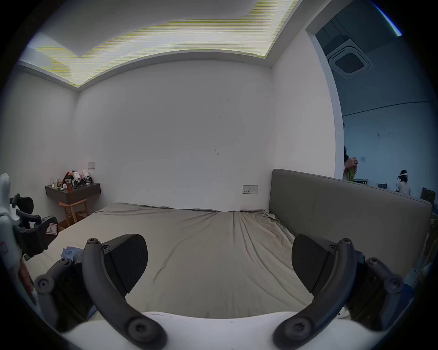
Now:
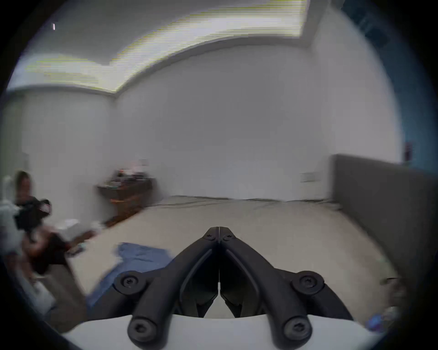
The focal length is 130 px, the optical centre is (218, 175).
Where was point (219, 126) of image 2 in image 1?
[165, 137]
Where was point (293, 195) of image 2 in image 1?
[232, 206]
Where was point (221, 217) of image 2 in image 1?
[160, 225]
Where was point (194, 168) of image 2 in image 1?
[138, 176]
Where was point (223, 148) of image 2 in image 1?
[166, 159]
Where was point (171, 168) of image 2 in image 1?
[117, 174]
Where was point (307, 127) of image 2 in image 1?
[248, 145]
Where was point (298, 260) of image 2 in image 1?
[229, 265]
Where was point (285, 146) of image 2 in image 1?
[224, 161]
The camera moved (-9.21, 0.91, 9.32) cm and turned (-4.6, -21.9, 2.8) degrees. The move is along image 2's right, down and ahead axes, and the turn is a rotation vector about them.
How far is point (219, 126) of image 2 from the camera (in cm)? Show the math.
Same point in image 1: (165, 137)
Lens distortion: too large to triangulate
Depth ≈ 132.5 cm
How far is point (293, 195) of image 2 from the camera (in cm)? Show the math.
Same point in image 1: (232, 206)
Lens distortion: too large to triangulate
Depth ≈ 120.6 cm
